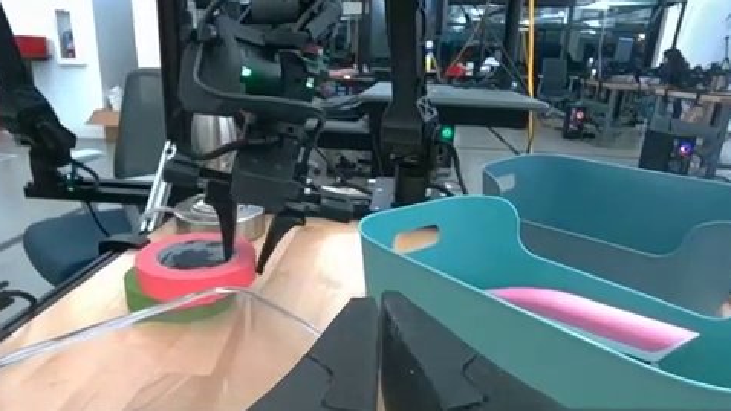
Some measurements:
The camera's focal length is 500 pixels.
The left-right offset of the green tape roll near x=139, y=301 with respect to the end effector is 20 cm to the left.
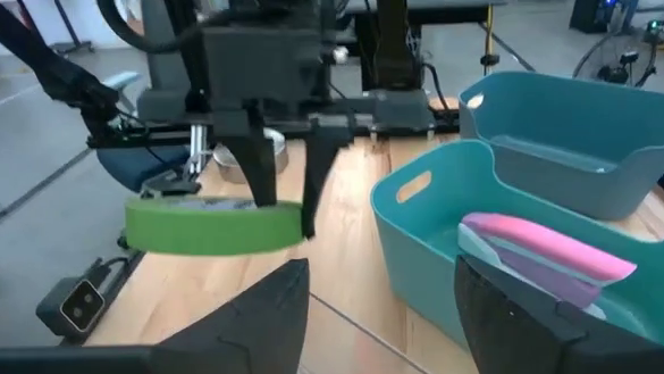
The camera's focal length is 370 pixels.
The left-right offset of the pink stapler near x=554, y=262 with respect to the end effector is 18 cm to the right.
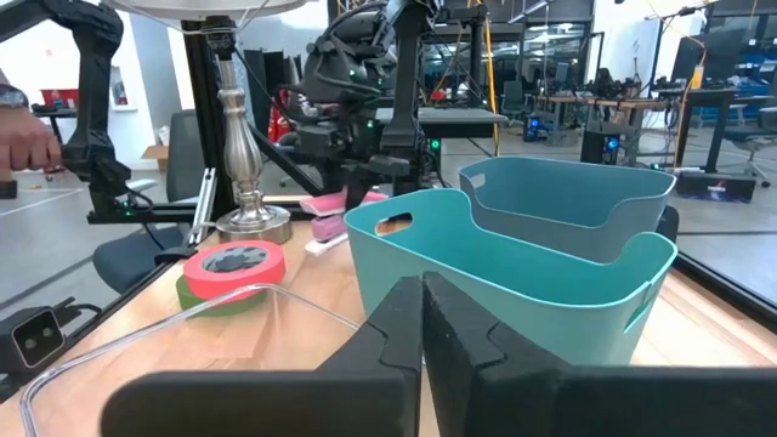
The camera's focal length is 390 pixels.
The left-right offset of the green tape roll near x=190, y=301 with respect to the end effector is 24 cm to the left.
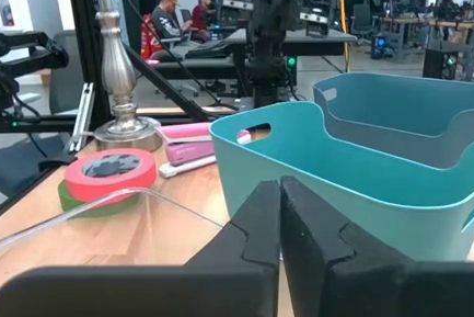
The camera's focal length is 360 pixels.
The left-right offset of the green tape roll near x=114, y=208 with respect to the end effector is 18 cm to the left.
